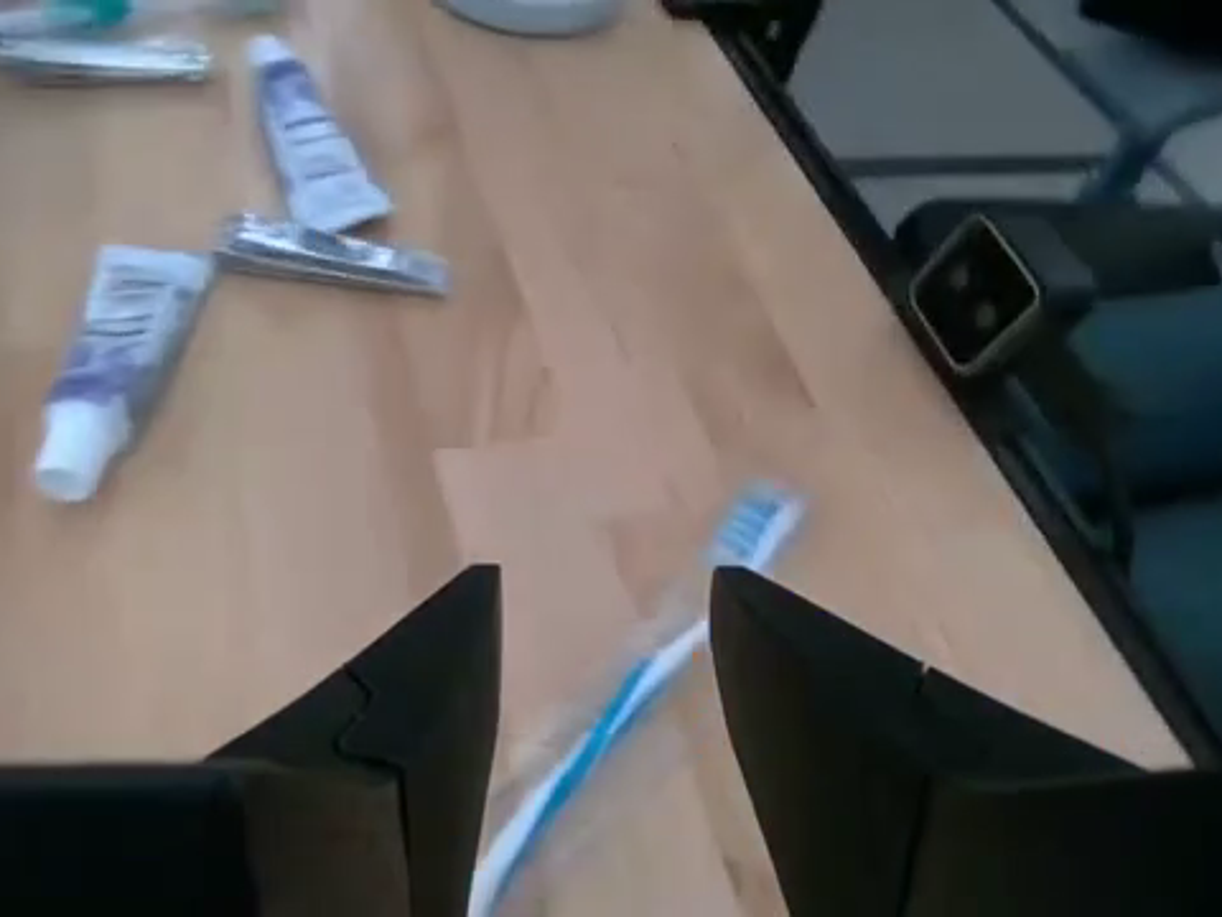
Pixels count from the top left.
If the robot turns its camera a little to the right, does the toothpaste tube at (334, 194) move toward the middle of the view? Format: JSON
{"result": "no"}
If I add a logo on one half, which half keeps it off the toothpaste tube, left or right? Format: JSON
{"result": "right"}
